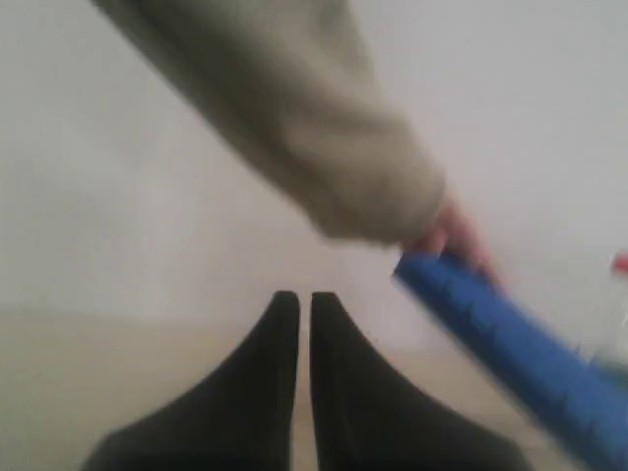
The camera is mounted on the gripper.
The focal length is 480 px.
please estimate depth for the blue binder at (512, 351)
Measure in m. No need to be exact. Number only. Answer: 0.30
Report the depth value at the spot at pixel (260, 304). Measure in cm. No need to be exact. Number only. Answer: 69
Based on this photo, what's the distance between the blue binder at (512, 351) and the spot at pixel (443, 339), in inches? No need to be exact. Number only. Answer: 17
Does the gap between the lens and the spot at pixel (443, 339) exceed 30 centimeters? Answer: yes
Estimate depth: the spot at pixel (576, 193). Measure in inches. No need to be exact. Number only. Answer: 25
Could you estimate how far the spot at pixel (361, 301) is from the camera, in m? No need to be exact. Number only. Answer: 0.69
